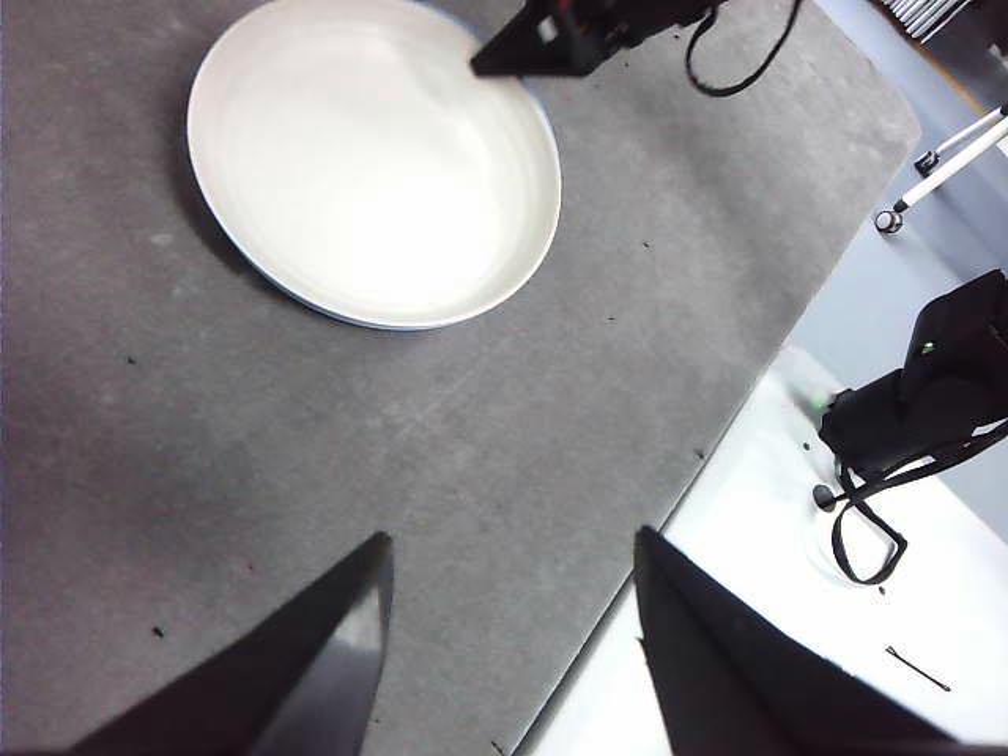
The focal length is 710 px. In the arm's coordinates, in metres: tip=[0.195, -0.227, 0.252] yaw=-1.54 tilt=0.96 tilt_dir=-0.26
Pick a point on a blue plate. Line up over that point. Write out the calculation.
Blue plate: pixel (370, 318)
Going straight down, the gripper lands at: (310, 709)
Gap right in the picture ≈ 0.000 m
Gap up in the picture ≈ 0.183 m
Picture right, in the arm's axes = (cos(yaw), sin(yaw)) = (cos(-1.54), sin(-1.54)) = (0.031, -1.000)
Picture up, in the arm's axes = (-sin(yaw), cos(yaw)) = (1.000, 0.031)
Move = gap right × picture right + gap up × picture up = 0.000 × (0.031, -1.000) + 0.183 × (1.000, 0.031) = (0.183, 0.006) m
Goal = tip + move = (0.195, -0.227) + (0.183, 0.006) = (0.378, -0.221) m
Length of the move = √(0.183² + 0.006²) = 0.183 m
Lined up before moving (within 0.02 m)? 0.183 ≥ 0.02, so no
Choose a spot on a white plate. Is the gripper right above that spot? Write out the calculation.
White plate: pixel (370, 156)
Going straight down, the gripper lands at: (310, 709)
Gap right in the picture ≈ -0.012 m (measured in the arm's xy plane; from this camera angle, the point appears right of the landing spot)
Gap up in the picture ≈ 0.305 m
Picture right, in the arm's axes = (cos(yaw), sin(yaw)) = (cos(-1.54), sin(-1.54)) = (0.031, -1.000)
Picture up, in the arm's axes = (-sin(yaw), cos(yaw)) = (1.000, 0.031)
Move = gap right × picture right + gap up × picture up = -0.012 × (0.031, -1.000) + 0.305 × (1.000, 0.031) = (0.305, 0.021) m
Goal = tip + move = (0.195, -0.227) + (0.305, 0.021) = (0.500, -0.206) m
Length of the move = √(0.305² + 0.021²) = 0.306 m
Lined up (within 0.02 m)? 0.306 ≥ 0.02, so no
